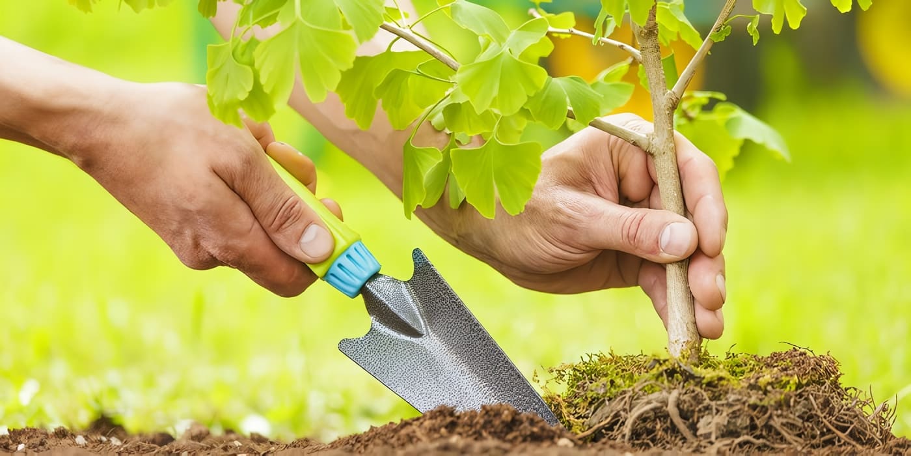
Q1. How far does the blue rubber grip lie from the point of view of this shot? (Unit: cm) A rough figure will do.
A1. Around 81 cm.

Q2. How far does the thin twig at (455, 66) sit from the blue rubber grip at (353, 269)? (Unit: cm) A rough figure will do.
A2. Around 16 cm.

Q3. Compute the depth of the point at (135, 111) in camera coordinates. (Unit: cm) A rough figure will do.
A3. Around 78 cm.

Q4. For this image, determine the depth of the thin twig at (455, 66). (Unit: cm) A rough figure will do.
A4. Around 74 cm.

Q5. In the actual world, the point at (163, 139) is how far from the point at (686, 269)? (Unit: cm) A rough figure will do.
A5. Around 35 cm.

Q6. Say the depth of the point at (686, 269). (Unit: cm) A rough figure will do.
A6. Around 79 cm.

Q7. From the point at (88, 111), how far is the point at (135, 111)? (Unit: cm) A rough figure will do.
A7. Around 3 cm.

